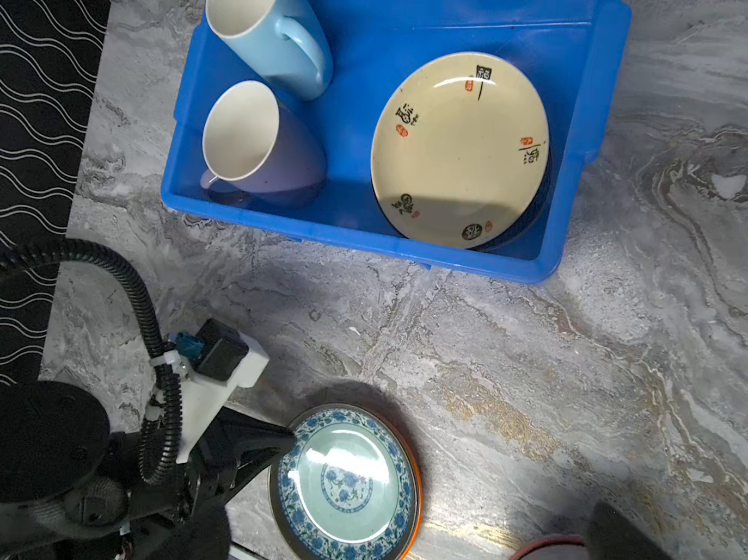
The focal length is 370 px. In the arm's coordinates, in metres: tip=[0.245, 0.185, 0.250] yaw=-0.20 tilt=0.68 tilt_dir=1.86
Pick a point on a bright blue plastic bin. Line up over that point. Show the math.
Bright blue plastic bin: at (561, 39)
Spot straight below the gripper: (502, 411)
Gap right in the picture ≈ 0.066 m
Gap up in the picture ≈ 0.307 m
Picture right, in the arm's axes = (cos(yaw), sin(yaw)) = (cos(-0.20), sin(-0.20)) = (0.980, -0.199)
Picture up, in the arm's axes = (-sin(yaw), cos(yaw)) = (0.199, 0.980)
Move = gap right * picture right + gap up * picture up = 0.066 * (0.980, -0.199) + 0.307 * (0.199, 0.980) = (0.126, 0.288) m
Target = tip + move = (0.245, 0.185) + (0.126, 0.288) = (0.371, 0.473) m
Length of the move = sqrt(0.126^2 + 0.288^2) = 0.314 m
Lined up before the move (within 0.02 m)? 0.314 >= 0.02, so no
